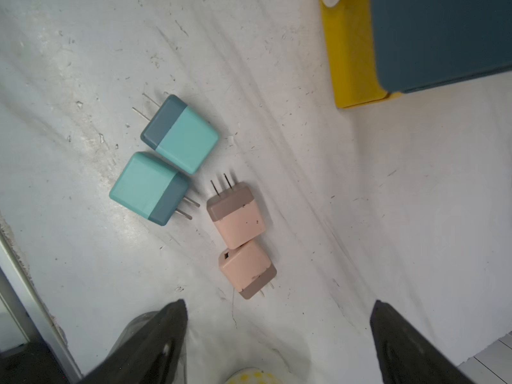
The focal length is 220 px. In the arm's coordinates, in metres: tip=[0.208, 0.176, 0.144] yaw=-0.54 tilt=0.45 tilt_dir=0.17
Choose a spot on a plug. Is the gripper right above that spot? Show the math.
Plug: pixel (232, 208)
Going straight down, the gripper lands at: (240, 230)
Gap right in the picture ≈ -0.006 m
Gap up in the picture ≈ 0.020 m
Picture right, in the arm's axes = (cos(yaw), sin(yaw)) = (cos(-0.54), sin(-0.54)) = (0.858, -0.514)
Picture up, in the arm's axes = (-sin(yaw), cos(yaw)) = (0.514, 0.858)
Move = gap right × picture right + gap up × picture up = -0.006 × (0.858, -0.514) + 0.020 × (0.514, 0.858) = (0.005, 0.020) m
Goal = tip + move = (0.208, 0.176) + (0.005, 0.020) = (0.213, 0.196) m
Length of the move = √(0.005² + 0.020²) = 0.021 m
Lined up (within 0.02 m)? 0.021 ≥ 0.02, so no
